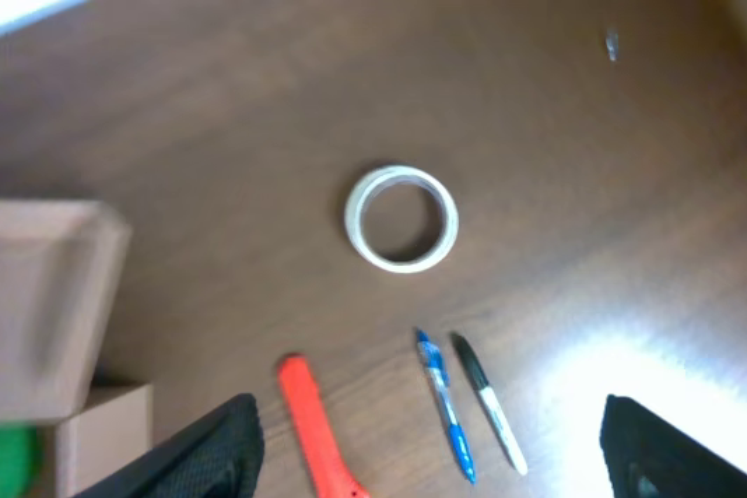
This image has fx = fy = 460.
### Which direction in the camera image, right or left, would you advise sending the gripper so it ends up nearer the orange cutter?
left

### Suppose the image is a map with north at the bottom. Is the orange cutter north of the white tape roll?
yes

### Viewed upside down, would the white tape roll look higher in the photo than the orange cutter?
no

